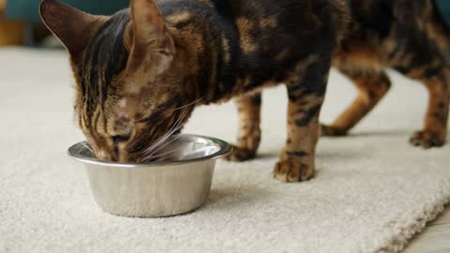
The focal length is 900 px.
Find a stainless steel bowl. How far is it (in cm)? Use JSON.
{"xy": [155, 178], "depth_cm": 74.1}
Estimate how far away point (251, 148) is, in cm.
96.8
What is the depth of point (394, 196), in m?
0.811
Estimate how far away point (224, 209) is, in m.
0.782
